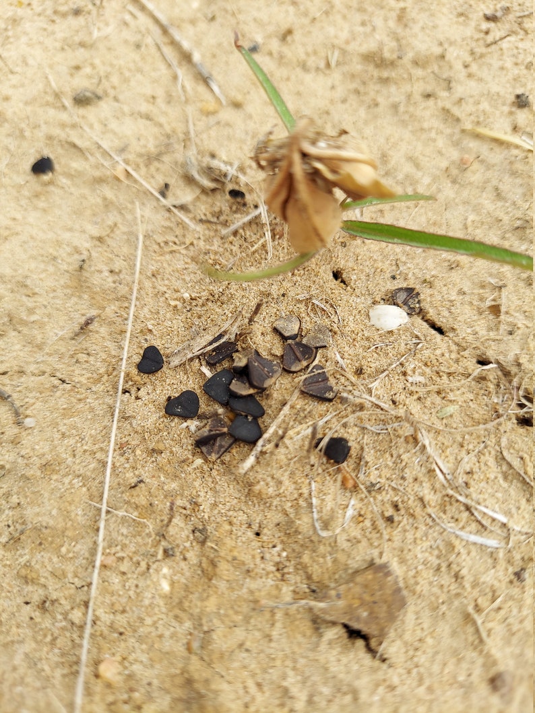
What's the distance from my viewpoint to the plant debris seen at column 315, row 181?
Approximately 98 mm.
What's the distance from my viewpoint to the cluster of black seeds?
Approximately 110 mm.
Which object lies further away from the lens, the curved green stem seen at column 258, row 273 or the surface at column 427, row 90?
The surface at column 427, row 90.
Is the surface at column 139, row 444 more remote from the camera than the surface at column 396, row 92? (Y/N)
N.
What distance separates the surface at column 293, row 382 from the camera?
Approximately 110 mm.
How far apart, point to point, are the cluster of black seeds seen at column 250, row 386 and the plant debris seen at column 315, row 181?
Approximately 33 mm.
